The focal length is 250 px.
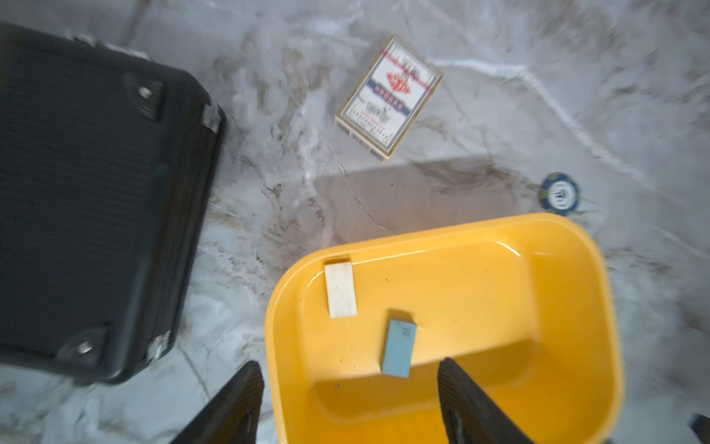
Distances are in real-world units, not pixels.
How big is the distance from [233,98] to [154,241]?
0.135 meters

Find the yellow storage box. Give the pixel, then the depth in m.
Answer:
(479,308), 0.232 m

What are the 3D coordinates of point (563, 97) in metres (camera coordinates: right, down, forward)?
(0.209, -0.122, 0.246)

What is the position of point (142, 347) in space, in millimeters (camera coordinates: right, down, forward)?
(-144, 76, 173)

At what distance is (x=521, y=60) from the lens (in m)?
0.244

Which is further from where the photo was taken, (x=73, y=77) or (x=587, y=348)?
(x=587, y=348)

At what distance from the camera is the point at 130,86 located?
16.0 cm

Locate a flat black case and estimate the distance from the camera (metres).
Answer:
(96, 200), 0.160 metres

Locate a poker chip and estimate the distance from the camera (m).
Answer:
(560,193), 0.242 m

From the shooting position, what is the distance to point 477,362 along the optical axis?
0.231m

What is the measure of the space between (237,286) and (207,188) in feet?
0.275

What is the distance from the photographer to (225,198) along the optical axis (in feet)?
0.737

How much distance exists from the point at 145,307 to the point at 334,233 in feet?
0.475

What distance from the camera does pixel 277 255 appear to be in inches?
8.91

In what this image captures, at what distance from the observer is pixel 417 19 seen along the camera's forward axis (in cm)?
23.8

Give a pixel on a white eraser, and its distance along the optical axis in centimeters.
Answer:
(340,290), 21.6 centimeters

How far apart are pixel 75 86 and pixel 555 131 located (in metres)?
0.387

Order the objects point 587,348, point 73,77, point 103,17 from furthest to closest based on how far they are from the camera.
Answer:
point 103,17 → point 587,348 → point 73,77

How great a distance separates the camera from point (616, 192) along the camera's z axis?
9.78 inches

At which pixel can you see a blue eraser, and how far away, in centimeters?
(399, 347), 21.7 centimeters

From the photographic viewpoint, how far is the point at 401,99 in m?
0.216

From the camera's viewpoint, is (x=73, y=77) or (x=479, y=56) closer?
(x=73, y=77)
